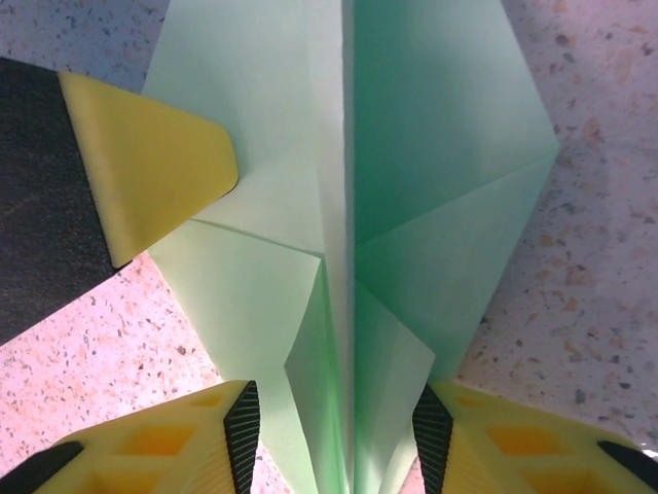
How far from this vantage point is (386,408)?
88 millimetres

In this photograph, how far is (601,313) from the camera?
8.5 centimetres

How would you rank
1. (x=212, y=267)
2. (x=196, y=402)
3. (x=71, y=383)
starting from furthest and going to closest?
1. (x=71, y=383)
2. (x=212, y=267)
3. (x=196, y=402)

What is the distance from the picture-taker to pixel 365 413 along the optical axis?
91 millimetres

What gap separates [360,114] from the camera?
0.090 metres

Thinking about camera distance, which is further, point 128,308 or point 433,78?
point 128,308

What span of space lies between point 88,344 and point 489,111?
0.538 ft

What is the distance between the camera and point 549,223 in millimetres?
86

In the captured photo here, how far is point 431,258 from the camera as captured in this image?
0.089 metres

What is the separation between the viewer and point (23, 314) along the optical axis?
0.231 feet

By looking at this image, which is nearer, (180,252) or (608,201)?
(608,201)

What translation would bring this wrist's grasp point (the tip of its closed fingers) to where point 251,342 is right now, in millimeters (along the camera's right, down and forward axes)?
(-23, -9, 19)

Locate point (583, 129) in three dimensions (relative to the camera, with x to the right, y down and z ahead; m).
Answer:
(0.052, -0.025, 0.081)

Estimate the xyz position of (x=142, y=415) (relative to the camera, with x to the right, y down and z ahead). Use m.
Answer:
(-0.034, 0.030, 0.072)

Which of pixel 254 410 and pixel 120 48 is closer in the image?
pixel 254 410

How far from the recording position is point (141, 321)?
145mm

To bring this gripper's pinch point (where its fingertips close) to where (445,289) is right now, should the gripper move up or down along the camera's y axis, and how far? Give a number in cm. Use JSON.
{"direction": "up", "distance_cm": 2.6}

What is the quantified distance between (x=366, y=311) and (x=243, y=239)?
3.8 cm

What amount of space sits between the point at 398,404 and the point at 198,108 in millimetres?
86

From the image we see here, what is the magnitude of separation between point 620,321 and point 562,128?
42mm

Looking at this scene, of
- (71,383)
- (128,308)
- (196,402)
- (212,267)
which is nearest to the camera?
(196,402)

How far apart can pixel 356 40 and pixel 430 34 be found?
0.052ft

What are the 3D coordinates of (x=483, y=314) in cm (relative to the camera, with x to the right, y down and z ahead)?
(3.5, 1.4, 9.1)

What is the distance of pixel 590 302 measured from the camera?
85 mm

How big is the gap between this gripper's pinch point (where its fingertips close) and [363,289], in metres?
0.026

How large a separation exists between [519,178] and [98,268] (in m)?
0.084

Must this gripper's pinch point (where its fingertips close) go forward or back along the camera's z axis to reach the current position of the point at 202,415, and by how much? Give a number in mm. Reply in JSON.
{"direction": "back", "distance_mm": 21}
